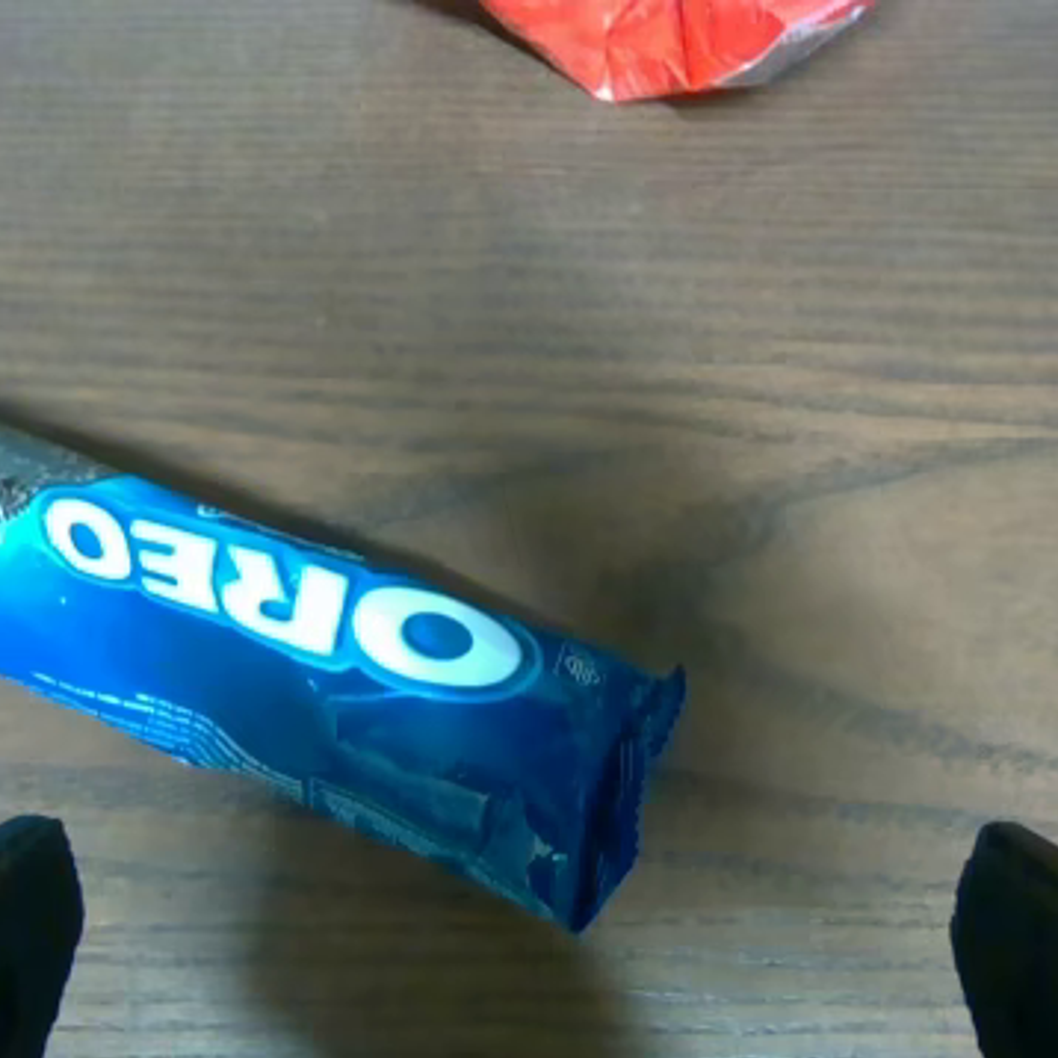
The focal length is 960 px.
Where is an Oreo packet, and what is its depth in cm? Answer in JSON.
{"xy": [459, 728], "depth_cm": 15.8}
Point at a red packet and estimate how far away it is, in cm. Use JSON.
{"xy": [642, 48], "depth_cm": 23.8}
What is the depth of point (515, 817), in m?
0.15
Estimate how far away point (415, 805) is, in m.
0.16
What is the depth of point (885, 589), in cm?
20.4
